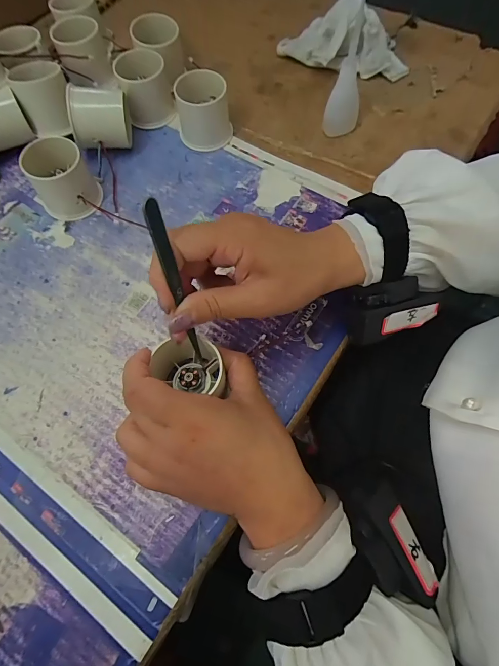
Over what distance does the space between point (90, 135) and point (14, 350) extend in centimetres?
21.6

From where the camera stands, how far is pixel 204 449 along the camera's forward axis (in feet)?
0.67

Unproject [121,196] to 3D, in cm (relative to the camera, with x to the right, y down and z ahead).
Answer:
(-12.8, -13.7, 35.6)

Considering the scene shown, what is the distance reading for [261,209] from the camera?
34.4 cm

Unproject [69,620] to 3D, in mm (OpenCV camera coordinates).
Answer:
(-113, 180, 222)

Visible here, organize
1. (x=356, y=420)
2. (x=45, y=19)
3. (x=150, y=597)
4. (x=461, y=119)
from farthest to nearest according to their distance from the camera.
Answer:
(x=45, y=19), (x=461, y=119), (x=356, y=420), (x=150, y=597)

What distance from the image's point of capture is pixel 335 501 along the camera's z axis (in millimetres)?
226

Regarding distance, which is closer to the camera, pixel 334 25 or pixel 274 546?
pixel 274 546

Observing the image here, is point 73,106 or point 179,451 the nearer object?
point 179,451

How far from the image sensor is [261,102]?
403 mm

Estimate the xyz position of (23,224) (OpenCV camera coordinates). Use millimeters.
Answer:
(-217, -104, 340)

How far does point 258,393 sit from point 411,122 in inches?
13.69

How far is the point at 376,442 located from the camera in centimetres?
28.8

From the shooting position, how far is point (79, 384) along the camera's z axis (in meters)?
0.28

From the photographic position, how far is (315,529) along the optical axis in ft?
0.67

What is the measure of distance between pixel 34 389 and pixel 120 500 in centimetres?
11.3

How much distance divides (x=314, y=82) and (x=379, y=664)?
517 mm

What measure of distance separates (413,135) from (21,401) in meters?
0.45

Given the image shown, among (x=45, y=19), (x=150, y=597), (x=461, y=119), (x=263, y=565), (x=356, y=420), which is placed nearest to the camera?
(x=263, y=565)

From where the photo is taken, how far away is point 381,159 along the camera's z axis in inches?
14.30

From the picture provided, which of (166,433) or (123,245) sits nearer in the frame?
(166,433)

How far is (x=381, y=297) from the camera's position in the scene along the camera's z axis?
0.25 metres

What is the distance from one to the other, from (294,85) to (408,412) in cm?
38.1
